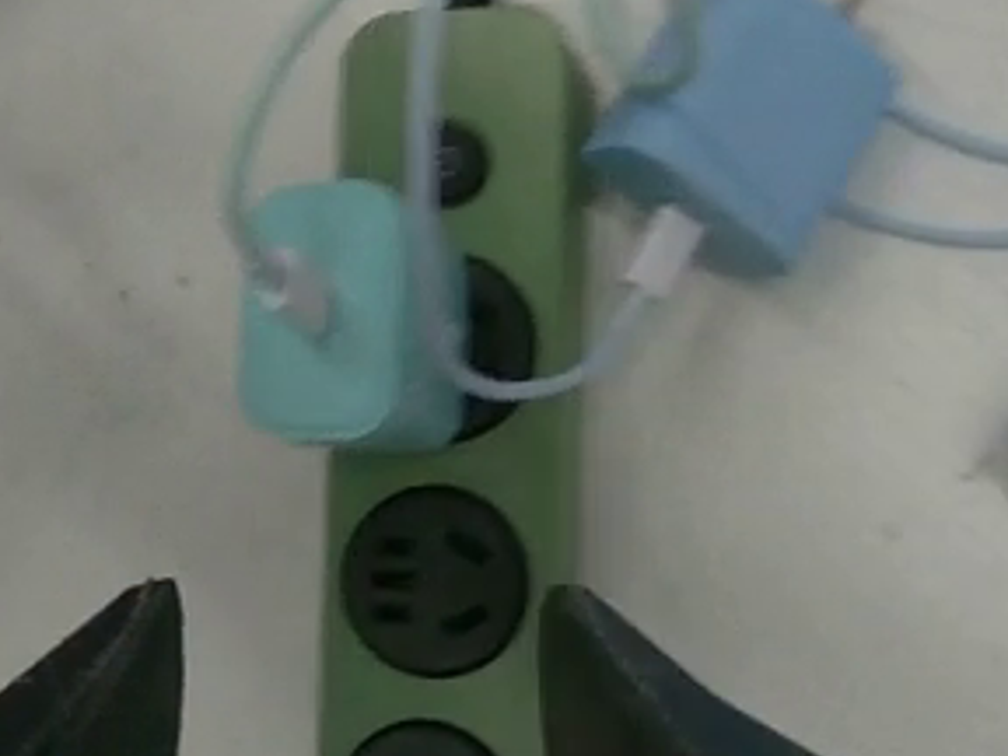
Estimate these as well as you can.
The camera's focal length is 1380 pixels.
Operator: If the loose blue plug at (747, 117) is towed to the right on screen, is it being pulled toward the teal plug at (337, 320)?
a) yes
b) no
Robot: b) no
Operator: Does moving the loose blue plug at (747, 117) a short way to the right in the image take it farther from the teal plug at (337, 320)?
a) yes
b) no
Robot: a) yes
